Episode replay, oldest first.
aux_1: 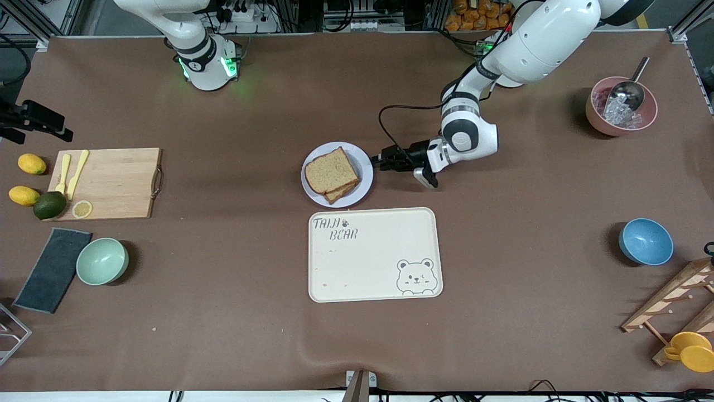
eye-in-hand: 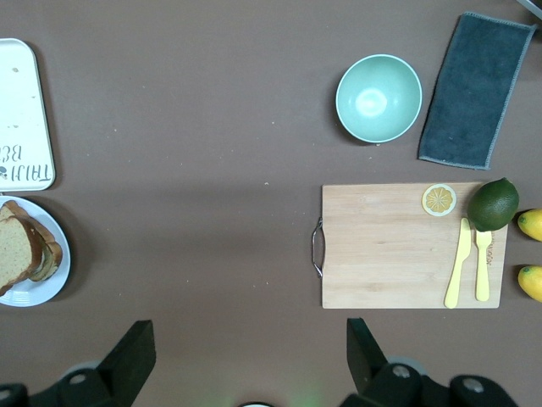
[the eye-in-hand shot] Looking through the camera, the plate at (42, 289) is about 63 centimeters away.
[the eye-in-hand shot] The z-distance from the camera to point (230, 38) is 55 centimeters.
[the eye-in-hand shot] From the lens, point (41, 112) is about 59 centimeters away.
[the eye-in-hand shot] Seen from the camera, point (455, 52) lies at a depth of 54 centimeters.
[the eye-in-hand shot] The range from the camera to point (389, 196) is 58 centimeters.
